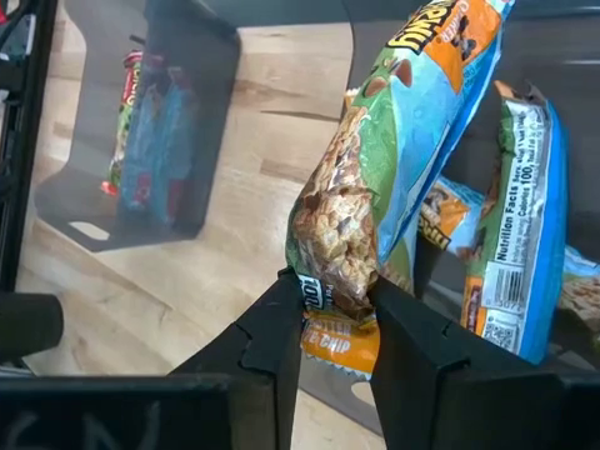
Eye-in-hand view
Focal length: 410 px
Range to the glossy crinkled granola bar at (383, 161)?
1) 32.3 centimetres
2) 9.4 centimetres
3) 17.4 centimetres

2)

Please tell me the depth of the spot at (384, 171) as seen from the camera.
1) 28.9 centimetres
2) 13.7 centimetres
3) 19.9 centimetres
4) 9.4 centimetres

4)

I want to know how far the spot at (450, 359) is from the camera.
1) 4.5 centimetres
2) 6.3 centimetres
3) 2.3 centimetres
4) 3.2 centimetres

2)

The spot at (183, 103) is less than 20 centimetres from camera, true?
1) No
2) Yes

1)

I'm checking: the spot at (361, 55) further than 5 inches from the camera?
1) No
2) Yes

2)

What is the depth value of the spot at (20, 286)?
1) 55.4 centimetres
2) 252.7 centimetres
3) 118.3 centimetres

1)

